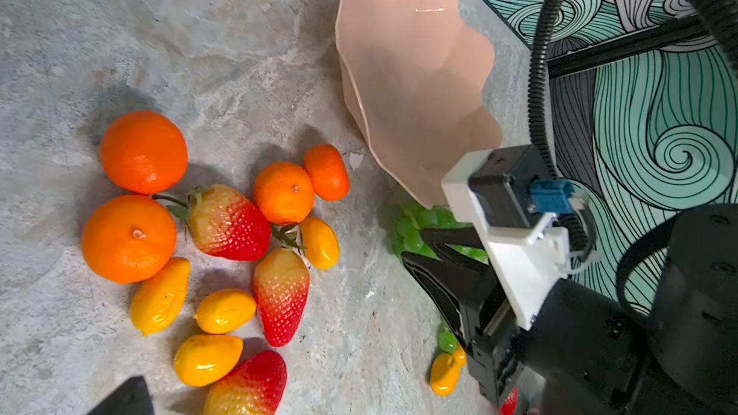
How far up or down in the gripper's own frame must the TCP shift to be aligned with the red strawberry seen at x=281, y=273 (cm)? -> Down by 9.3 centimeters.
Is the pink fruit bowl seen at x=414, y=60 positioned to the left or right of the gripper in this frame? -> Right.
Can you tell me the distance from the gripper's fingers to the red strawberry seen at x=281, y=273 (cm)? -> 17.7 centimeters.
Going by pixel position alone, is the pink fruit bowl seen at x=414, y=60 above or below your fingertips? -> Above.
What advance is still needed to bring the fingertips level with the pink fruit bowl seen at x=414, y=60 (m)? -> 0.381 meters.
